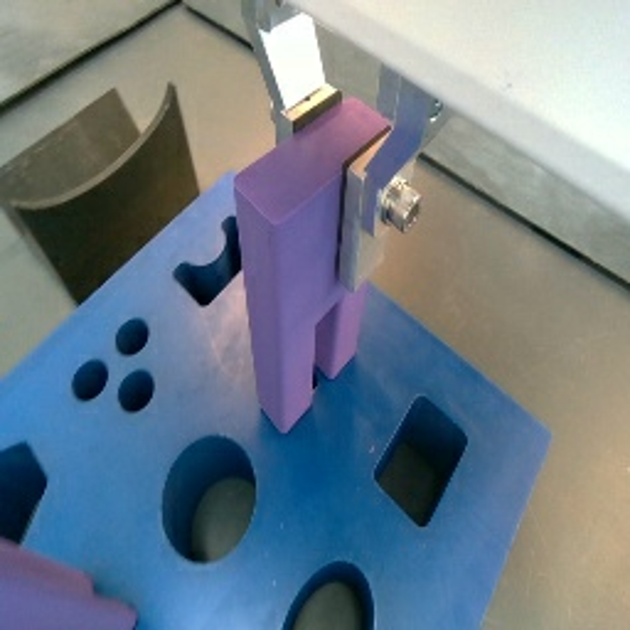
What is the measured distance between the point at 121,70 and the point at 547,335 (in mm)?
457

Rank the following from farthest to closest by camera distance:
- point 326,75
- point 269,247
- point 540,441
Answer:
point 326,75 → point 540,441 → point 269,247

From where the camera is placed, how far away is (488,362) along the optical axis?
25.6 centimetres

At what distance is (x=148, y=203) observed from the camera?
0.970 ft

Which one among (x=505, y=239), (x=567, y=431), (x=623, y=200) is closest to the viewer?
(x=623, y=200)

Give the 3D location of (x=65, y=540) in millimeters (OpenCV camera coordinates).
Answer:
(-106, 73, 167)

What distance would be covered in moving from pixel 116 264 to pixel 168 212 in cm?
5.1

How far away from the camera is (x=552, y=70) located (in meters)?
0.060

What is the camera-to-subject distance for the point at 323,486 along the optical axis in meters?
0.175

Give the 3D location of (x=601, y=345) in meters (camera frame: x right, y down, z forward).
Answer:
(0.201, 0.014, 0.260)

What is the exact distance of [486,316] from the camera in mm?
273

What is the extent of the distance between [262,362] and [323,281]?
0.137 feet

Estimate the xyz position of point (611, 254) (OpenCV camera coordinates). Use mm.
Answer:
(224, -35, 281)

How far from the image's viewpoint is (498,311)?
0.899 feet

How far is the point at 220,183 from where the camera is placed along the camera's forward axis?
26.5cm

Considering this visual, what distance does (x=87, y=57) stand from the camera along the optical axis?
431 mm

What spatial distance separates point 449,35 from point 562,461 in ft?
0.746

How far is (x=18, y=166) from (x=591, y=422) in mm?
434

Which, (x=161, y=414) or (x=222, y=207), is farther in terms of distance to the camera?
(x=222, y=207)

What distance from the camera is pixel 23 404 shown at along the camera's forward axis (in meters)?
0.195

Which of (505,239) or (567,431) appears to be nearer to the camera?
(567,431)

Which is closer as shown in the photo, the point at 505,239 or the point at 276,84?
the point at 276,84

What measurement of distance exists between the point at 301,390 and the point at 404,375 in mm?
56
